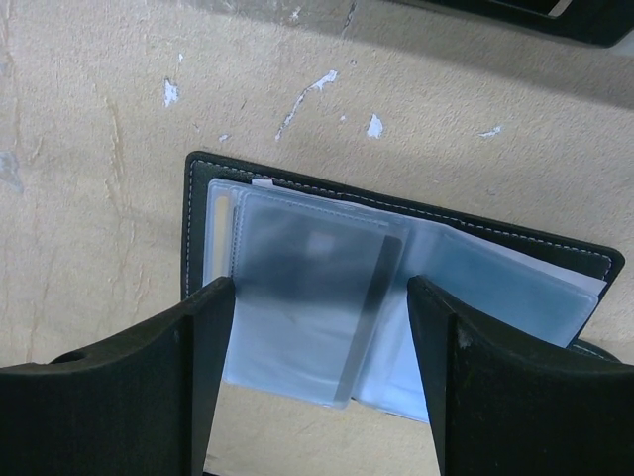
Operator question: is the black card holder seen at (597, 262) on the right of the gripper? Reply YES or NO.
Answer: YES
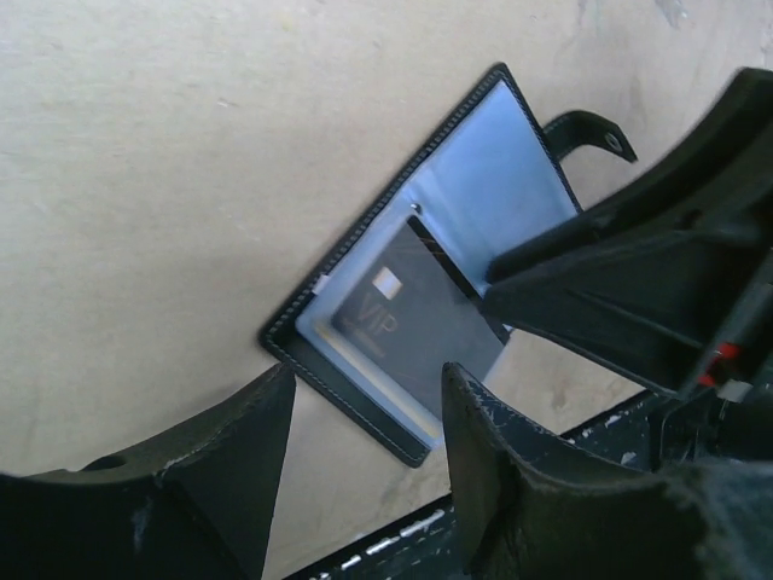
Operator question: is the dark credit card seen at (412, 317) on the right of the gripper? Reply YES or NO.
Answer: YES
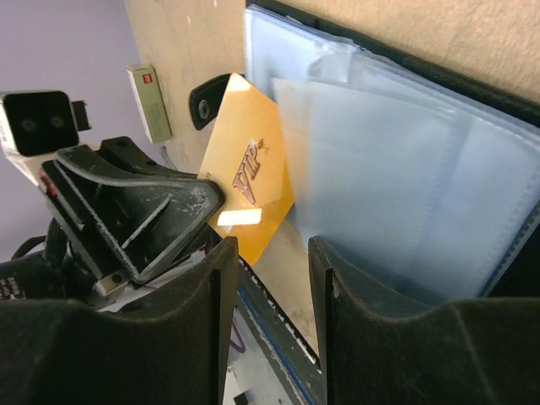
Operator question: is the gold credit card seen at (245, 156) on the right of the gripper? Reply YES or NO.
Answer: NO
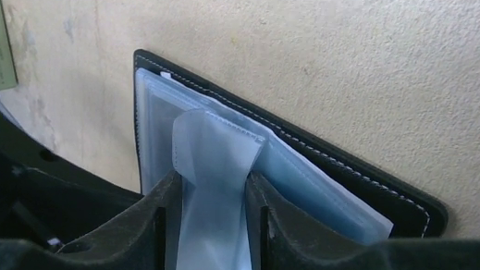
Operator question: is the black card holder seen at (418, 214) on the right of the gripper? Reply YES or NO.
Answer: YES
